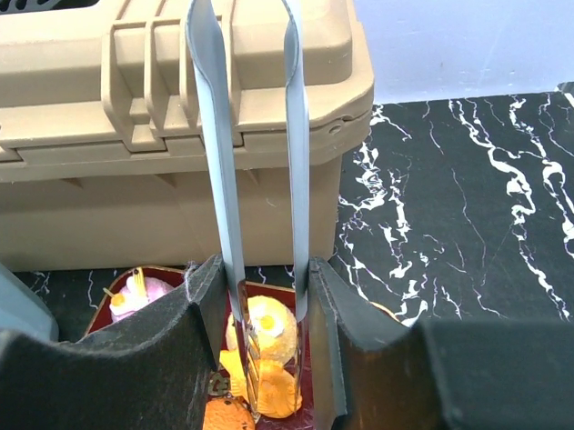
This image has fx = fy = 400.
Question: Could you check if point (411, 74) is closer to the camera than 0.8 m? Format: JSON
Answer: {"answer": true}

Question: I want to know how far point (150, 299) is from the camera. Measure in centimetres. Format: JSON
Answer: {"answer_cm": 30.3}

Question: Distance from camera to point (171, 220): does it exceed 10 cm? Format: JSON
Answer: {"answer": true}

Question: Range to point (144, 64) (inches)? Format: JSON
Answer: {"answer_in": 7.1}

